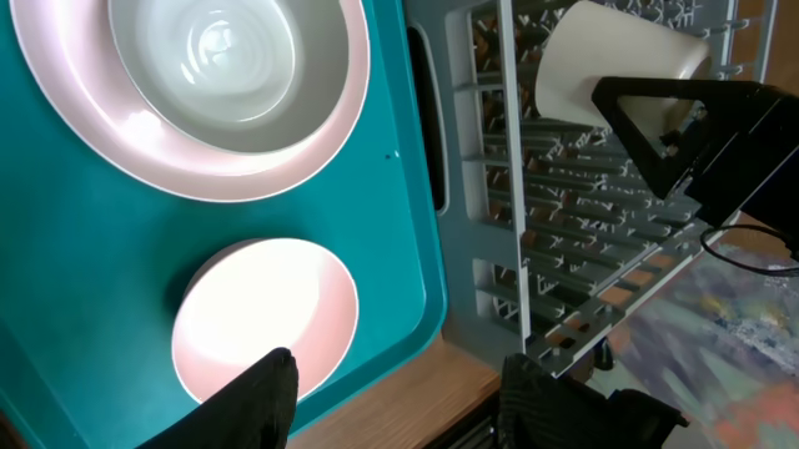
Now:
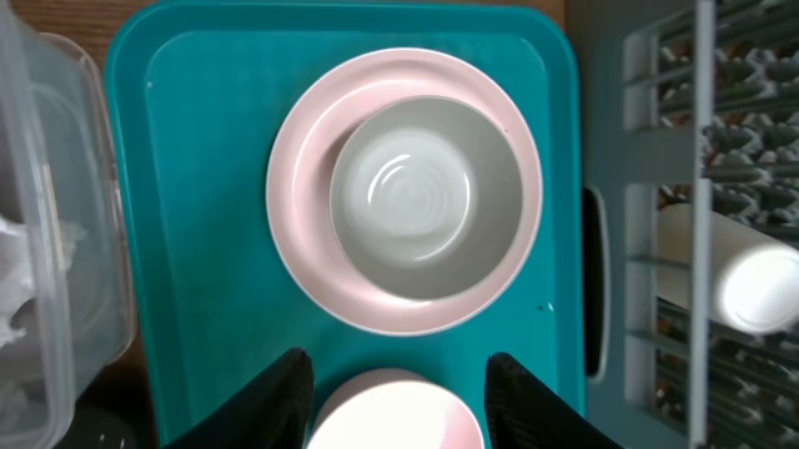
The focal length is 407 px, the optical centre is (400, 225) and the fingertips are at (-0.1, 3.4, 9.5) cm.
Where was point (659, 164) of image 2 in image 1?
out of view
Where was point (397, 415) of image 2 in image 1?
[267, 279]
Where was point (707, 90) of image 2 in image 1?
out of view
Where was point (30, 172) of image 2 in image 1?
out of view
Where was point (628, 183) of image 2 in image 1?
[447, 12]
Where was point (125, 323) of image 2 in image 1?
out of view
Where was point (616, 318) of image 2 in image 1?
[452, 150]
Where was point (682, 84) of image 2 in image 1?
out of view
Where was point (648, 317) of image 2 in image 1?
[477, 141]
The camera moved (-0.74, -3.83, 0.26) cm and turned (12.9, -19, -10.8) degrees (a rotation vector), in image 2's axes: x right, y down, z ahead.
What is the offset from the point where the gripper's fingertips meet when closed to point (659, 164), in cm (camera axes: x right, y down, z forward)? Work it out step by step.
Match in image 1: out of view, so can't triangulate
Estimated depth ≈ 24.6 cm
Right of the camera ≈ 15.8 cm
Down from the camera ≈ -3.8 cm
Offset = (right, down, depth) − fingertips = (15.8, -3.8, 24.6) − (-0.1, 3.4, 9.5) = (15.9, -7.2, 15.1) cm
Is that point where the fingertips would close? no
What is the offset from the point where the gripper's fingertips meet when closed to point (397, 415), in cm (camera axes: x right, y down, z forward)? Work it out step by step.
Match in image 1: (267, 279)
Lens distortion: small
Without the rotation = (267, 279) rotated by (-12.9, 19, 10.8) degrees = (387, 357)
Parallax in y = 357 − 415 = -58 px
Pixels from centre = 357 − 225 = 132 px
Depth = (focal length × move down − pixels from centre × move ahead) / parallax = (407 × (-3.83) − 132 × 0.26) / (-58) = (-1558.81 − 34.32) / (-58) = -1593.13 / (-58) = 27.5 cm
Right of the camera = (x − centre x) × depth / focal length = (397 − 400) × 27.5 / 407 = -0.2 cm
Down from the camera = (y − centre y) × depth / focal length = (415 − 225) × 27.5 / 407 = 12.8 cm
Offset = (right, down, depth) − fingertips = (-0.2, 12.8, 27.5) − (-0.1, 3.4, 9.5) = (-0.1, 9.4, 18.0) cm
Is that point where the fingertips would close? no
